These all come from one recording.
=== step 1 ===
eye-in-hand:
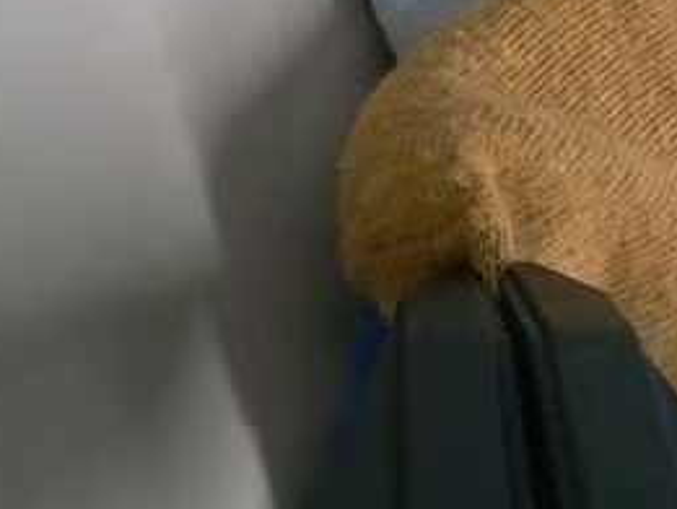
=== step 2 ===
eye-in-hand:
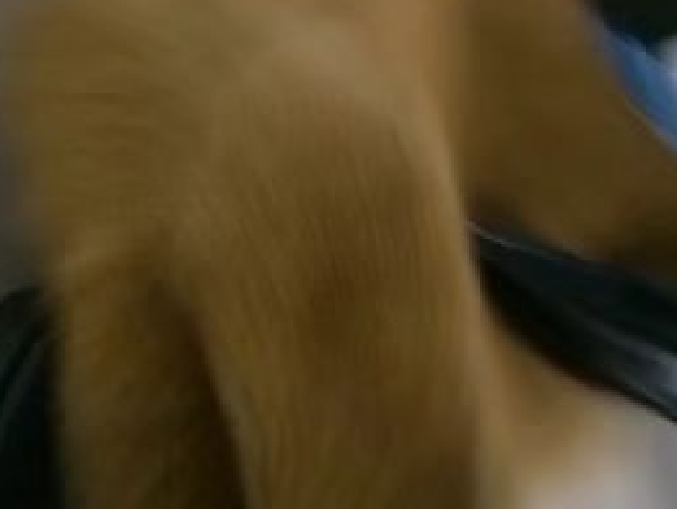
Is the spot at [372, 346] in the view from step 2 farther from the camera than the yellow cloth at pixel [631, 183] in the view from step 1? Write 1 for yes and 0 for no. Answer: 0
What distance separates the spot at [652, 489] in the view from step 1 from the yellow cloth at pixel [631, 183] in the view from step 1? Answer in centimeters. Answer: 6.0 cm
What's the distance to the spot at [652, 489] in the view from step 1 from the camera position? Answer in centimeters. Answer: 6.3 cm
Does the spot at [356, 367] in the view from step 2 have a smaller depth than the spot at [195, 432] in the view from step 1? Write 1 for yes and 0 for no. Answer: 1
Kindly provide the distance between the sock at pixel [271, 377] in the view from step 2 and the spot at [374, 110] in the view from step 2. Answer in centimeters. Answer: 2.3 cm
